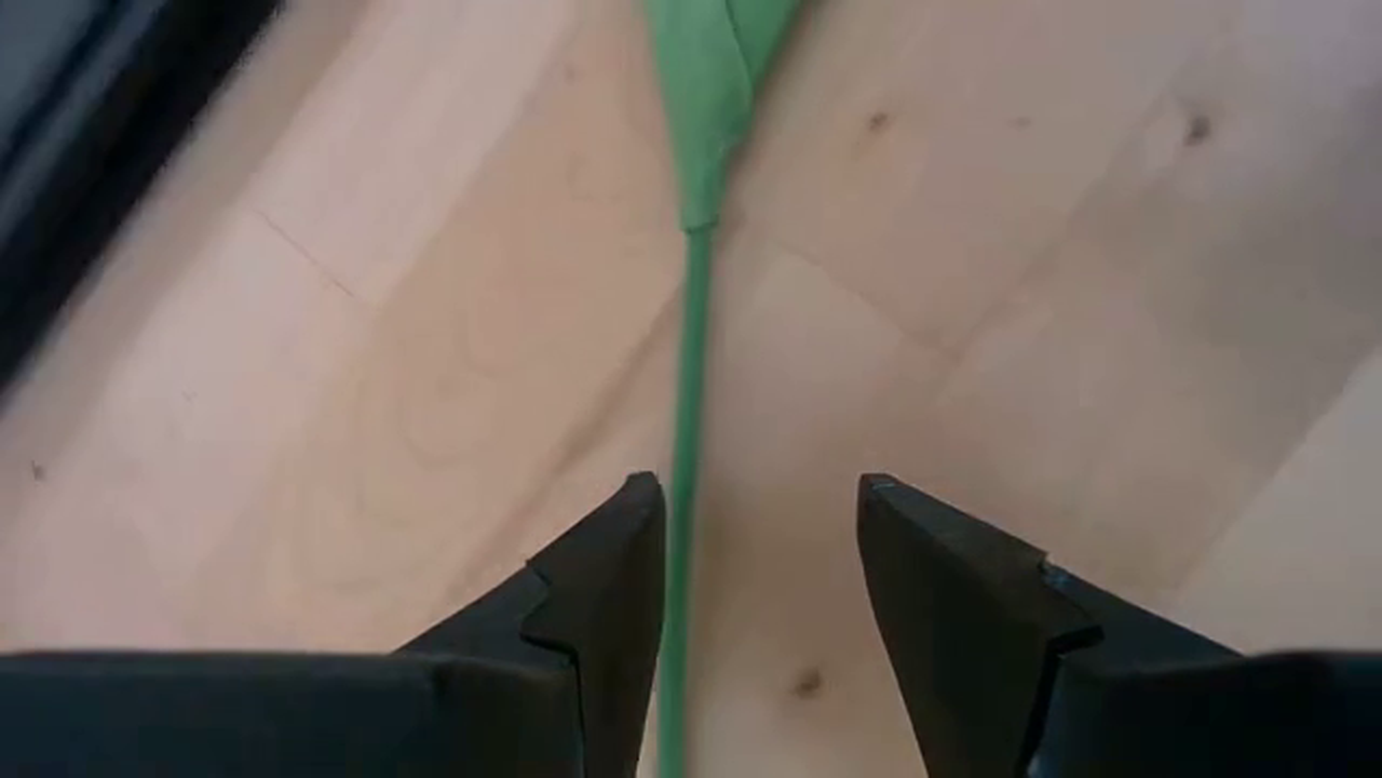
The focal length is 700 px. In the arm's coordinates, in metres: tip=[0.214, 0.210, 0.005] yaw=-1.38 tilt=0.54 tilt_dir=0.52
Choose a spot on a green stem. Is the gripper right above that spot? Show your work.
Green stem: at (692, 368)
Going straight down, the gripper lands at: (768, 517)
Error right in the image ~ -0.012 m
Error up in the image ~ 0.026 m
Image right, in the arm's axes = (cos(yaw), sin(yaw)) = (cos(-1.38), sin(-1.38)) = (0.190, -0.982)
Image up, in the arm's axes = (-sin(yaw), cos(yaw)) = (0.982, 0.190)
Move = error right * image right + error up * image up = -0.012 * (0.190, -0.982) + 0.026 * (0.982, 0.190) = (0.023, 0.017) m
New position = tip + move = (0.214, 0.210) + (0.023, 0.017) = (0.237, 0.227) m
Distance to move = sqrt(0.023**2 + 0.017**2) = 0.029 m
Lined up (within 0.02 m)? 0.029 >= 0.02, so no
